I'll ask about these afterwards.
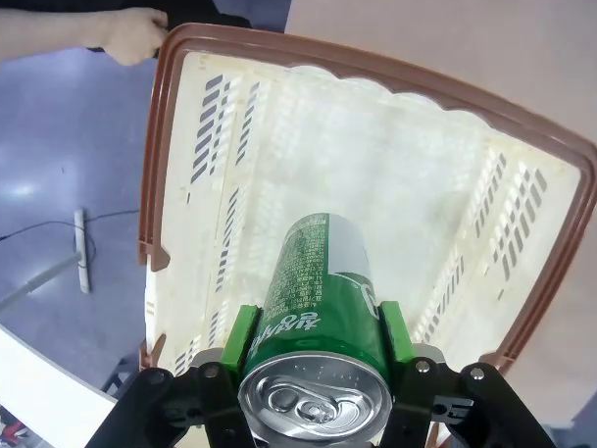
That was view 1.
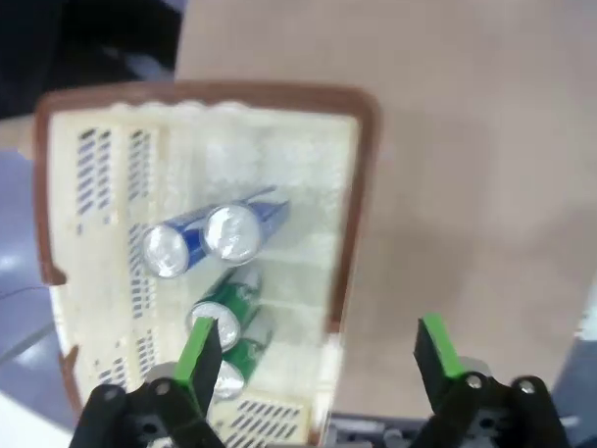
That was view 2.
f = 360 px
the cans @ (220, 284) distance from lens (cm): 35
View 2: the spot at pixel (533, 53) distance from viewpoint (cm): 32
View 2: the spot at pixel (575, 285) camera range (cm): 37
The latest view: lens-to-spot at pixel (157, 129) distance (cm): 39
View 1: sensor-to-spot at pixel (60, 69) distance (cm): 137
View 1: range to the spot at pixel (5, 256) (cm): 187
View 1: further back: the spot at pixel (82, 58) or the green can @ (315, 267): spot at pixel (82, 58)
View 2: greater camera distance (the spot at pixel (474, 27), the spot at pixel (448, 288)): spot at pixel (448, 288)
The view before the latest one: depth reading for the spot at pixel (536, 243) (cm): 18
